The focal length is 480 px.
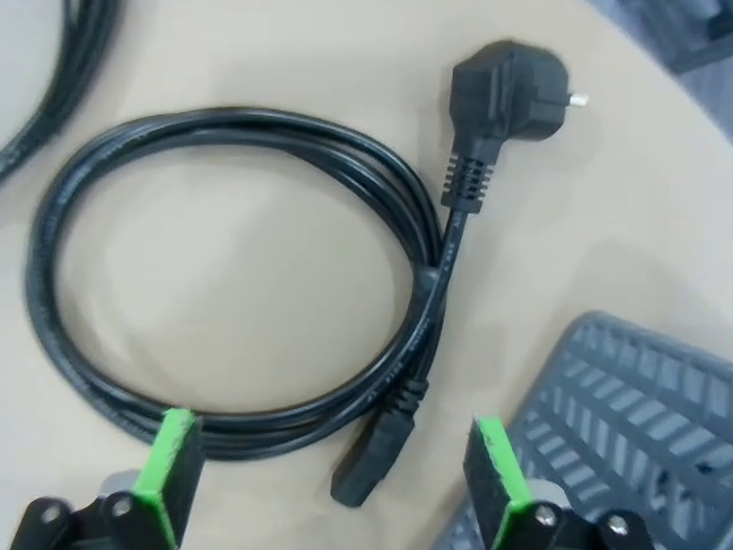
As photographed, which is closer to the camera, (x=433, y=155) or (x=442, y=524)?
(x=433, y=155)

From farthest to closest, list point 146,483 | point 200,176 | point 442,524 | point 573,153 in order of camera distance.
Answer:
point 442,524 > point 573,153 > point 200,176 > point 146,483

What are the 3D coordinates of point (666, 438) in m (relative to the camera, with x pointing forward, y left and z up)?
(0.123, -0.094, -0.051)

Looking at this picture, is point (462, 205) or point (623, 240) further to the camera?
point (623, 240)

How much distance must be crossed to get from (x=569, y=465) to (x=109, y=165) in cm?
20.3

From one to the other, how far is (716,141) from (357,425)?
235 millimetres

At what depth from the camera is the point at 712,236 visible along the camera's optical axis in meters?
0.211

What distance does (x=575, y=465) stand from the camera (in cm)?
15.7

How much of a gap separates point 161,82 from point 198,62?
0.016 m

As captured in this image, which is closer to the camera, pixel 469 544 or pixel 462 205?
pixel 462 205

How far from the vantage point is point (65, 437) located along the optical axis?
0.178 m

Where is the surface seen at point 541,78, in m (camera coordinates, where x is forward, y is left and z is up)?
(0.148, -0.060, 0.068)

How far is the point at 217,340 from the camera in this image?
18.1 cm

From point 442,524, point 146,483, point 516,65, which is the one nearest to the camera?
point 146,483

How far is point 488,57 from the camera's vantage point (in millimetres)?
152

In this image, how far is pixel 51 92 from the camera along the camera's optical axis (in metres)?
0.142

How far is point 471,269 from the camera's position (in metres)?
0.192

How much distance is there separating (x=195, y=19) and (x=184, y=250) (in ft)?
0.293

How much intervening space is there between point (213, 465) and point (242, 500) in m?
0.023

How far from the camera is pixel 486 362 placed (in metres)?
0.201

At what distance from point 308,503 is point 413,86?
18.4 centimetres

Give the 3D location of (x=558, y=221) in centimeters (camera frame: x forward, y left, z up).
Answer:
(19.4, -8.2, 2.3)

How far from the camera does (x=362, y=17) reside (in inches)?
6.53
